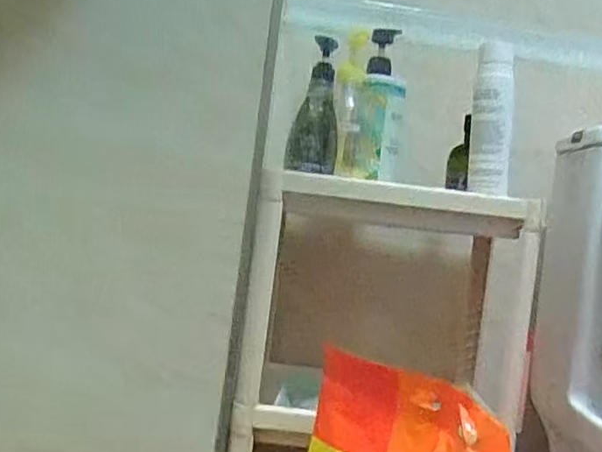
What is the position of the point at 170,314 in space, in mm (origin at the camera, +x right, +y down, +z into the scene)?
(-169, 115, 863)

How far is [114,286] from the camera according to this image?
83.6 cm

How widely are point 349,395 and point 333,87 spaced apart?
0.38 metres

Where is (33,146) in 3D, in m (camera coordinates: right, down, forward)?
(-0.343, -0.102, 0.854)

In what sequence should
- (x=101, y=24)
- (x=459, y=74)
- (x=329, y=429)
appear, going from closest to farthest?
(x=101, y=24)
(x=329, y=429)
(x=459, y=74)

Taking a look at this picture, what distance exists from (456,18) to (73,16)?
1.930 ft

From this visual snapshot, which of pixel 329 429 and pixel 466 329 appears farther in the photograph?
pixel 466 329

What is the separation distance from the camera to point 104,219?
806mm

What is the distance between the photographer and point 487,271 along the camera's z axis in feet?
3.28

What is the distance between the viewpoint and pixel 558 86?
40.85 inches

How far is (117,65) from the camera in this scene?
79.8 cm

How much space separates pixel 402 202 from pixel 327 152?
0.373 ft

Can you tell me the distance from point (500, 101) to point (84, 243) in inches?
21.50

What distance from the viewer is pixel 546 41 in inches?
41.04

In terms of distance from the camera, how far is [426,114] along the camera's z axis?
0.98 m

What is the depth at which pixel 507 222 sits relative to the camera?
811 mm

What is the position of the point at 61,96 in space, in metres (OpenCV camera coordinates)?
(-0.297, -0.160, 0.822)

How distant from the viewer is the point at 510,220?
2.657ft

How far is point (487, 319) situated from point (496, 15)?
490 mm

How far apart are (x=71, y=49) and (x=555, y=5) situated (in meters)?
0.78

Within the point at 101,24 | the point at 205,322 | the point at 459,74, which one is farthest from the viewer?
the point at 459,74

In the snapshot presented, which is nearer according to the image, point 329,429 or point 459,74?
point 329,429
